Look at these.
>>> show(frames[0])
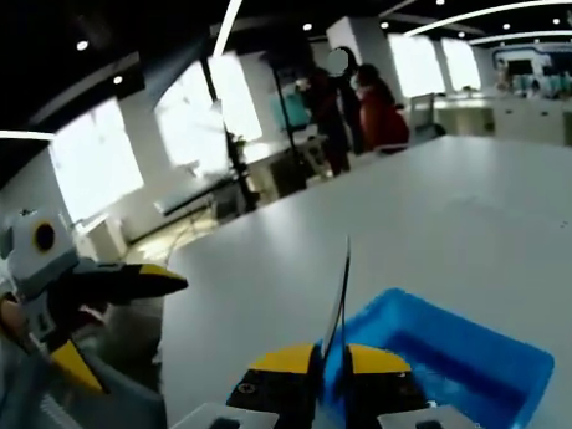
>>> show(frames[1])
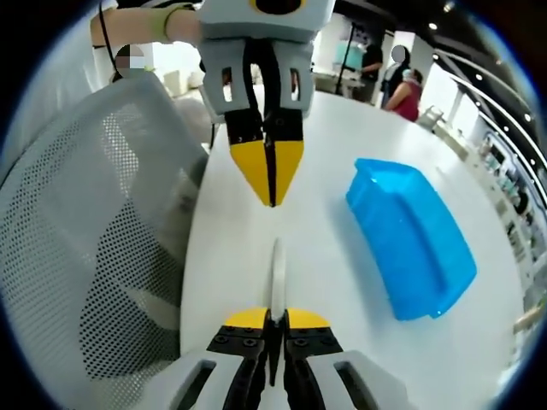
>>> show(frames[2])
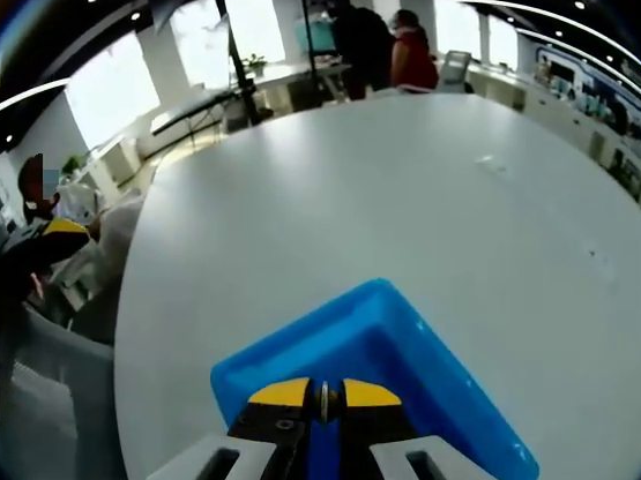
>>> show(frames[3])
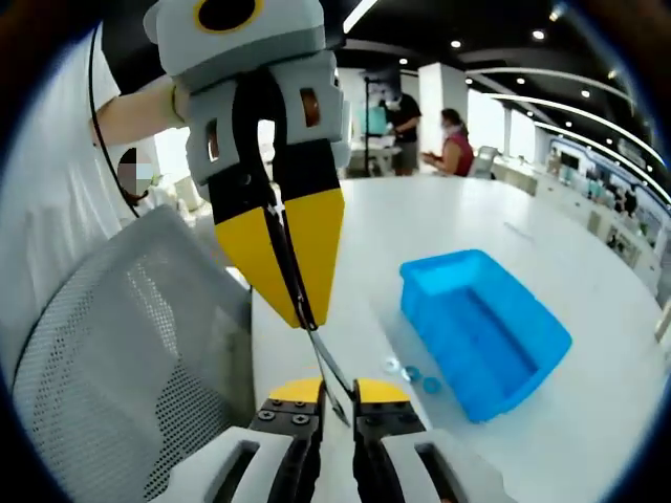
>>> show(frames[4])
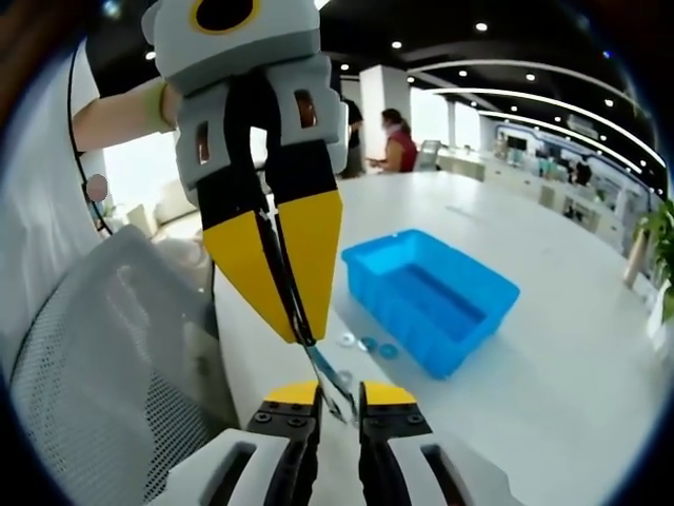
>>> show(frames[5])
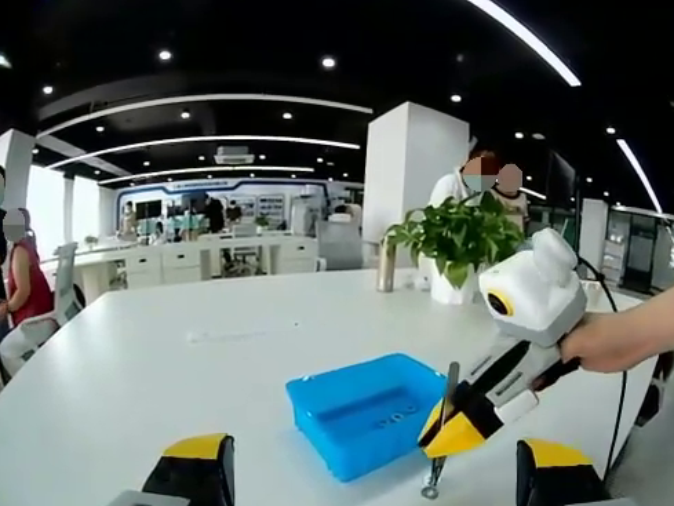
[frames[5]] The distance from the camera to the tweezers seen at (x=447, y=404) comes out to 200 millimeters.
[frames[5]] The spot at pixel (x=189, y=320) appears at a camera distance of 624 millimeters.
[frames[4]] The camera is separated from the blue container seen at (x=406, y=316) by 178 millimeters.
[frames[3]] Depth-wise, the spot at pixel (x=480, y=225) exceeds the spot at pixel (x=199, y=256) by 202 millimeters.
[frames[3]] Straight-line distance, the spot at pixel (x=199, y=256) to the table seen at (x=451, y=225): 443 millimeters.
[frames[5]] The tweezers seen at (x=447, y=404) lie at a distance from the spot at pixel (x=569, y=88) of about 3282 millimeters.
